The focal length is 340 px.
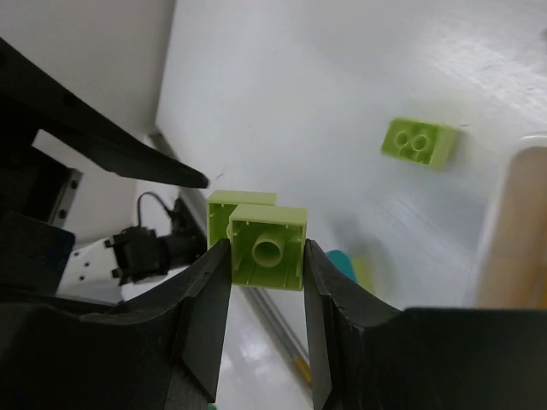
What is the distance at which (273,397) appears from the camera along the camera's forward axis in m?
0.483

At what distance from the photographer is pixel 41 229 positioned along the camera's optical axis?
18.6 cm

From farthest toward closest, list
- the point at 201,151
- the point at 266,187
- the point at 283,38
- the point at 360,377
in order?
the point at 201,151
the point at 266,187
the point at 283,38
the point at 360,377

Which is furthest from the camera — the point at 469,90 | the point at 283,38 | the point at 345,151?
the point at 283,38

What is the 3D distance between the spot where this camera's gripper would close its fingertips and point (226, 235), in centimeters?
2.8

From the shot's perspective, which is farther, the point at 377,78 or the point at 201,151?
the point at 201,151

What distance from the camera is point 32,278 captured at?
185 millimetres

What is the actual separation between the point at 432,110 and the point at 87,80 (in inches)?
23.33

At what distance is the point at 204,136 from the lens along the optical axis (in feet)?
1.793

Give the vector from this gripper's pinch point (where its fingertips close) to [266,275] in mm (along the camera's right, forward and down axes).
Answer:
(-1, -4, 12)

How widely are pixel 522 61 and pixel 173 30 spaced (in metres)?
0.549

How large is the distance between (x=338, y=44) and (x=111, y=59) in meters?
0.462

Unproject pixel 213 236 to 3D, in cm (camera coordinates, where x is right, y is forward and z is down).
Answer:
(-3.3, 16.6, 1.7)

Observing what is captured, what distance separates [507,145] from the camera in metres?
0.229

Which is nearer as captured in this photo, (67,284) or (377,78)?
(377,78)

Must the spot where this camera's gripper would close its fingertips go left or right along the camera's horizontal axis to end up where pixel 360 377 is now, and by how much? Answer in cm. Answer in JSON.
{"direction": "right", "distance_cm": 1.9}

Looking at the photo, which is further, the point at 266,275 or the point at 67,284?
the point at 67,284

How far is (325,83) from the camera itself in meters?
0.343

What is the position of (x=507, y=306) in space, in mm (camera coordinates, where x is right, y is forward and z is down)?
(150, 220, 69)

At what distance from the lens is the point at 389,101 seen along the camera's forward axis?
0.291 meters

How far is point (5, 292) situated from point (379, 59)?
30.3 centimetres

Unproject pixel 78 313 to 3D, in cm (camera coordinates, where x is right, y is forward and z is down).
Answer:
(-9.5, 15.6, 5.2)

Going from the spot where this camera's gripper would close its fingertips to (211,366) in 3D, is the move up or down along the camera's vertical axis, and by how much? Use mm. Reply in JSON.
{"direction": "down", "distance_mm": 31}

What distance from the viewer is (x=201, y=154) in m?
0.563

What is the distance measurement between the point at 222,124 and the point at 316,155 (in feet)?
0.641

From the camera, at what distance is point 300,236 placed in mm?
141

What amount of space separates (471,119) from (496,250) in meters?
0.106
